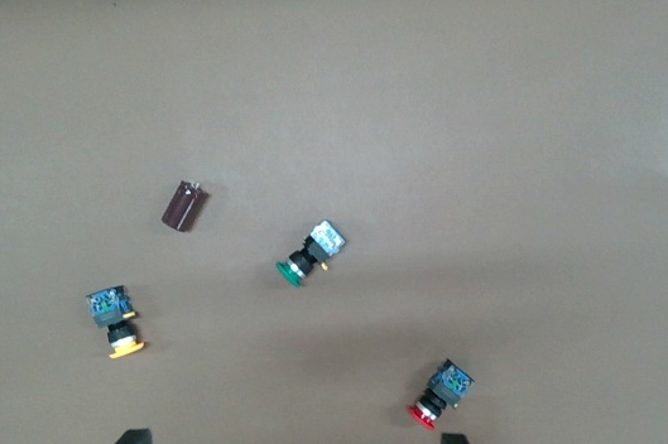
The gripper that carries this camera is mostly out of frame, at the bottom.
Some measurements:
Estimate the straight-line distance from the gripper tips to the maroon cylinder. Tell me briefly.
16.6 inches from the fingertips.

